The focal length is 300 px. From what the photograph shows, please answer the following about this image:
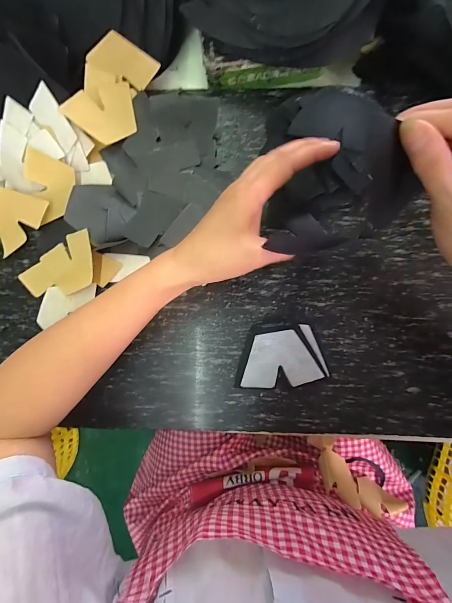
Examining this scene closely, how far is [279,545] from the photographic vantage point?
227mm

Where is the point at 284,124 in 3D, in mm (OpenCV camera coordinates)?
(62, -186, 315)

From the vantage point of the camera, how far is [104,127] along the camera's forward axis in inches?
13.22

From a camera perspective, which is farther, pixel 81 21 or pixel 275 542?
pixel 81 21

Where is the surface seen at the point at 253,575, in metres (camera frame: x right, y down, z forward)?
(0.020, 0.199, 0.215)

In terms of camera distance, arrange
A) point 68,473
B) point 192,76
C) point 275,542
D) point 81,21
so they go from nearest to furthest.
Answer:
point 275,542 < point 81,21 < point 192,76 < point 68,473

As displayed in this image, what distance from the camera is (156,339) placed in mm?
334

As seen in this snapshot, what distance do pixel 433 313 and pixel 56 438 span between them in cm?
107.7

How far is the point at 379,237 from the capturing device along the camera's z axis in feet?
1.108

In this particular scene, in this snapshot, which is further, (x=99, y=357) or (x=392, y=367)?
(x=392, y=367)

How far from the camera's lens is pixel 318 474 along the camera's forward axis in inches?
16.16

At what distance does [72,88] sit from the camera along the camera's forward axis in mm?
323

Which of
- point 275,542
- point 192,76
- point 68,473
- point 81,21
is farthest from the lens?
point 68,473

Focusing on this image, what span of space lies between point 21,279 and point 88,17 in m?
0.288

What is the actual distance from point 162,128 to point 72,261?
0.182 m

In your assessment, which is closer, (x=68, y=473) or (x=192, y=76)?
(x=192, y=76)

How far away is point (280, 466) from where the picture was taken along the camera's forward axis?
1.354 feet

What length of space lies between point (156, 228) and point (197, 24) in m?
0.218

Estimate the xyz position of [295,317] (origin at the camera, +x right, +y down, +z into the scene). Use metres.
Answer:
(0.076, 0.017, 0.329)

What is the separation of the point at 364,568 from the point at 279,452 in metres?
0.197

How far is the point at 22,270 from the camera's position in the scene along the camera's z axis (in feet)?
1.138

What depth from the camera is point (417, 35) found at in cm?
30.5

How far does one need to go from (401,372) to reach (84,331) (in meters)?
0.315
